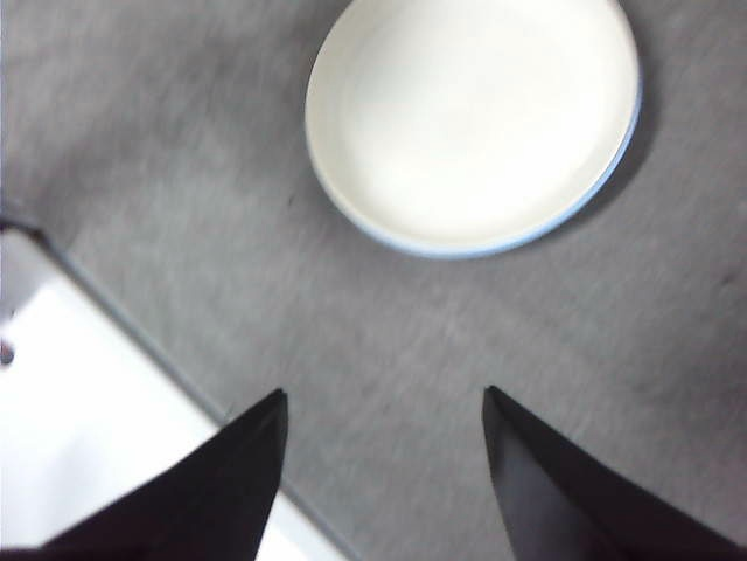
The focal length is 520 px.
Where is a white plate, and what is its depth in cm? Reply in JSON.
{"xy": [473, 117], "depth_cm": 34.4}
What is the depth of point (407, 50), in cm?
37.1
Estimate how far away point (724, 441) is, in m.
0.262
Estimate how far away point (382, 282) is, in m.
0.347
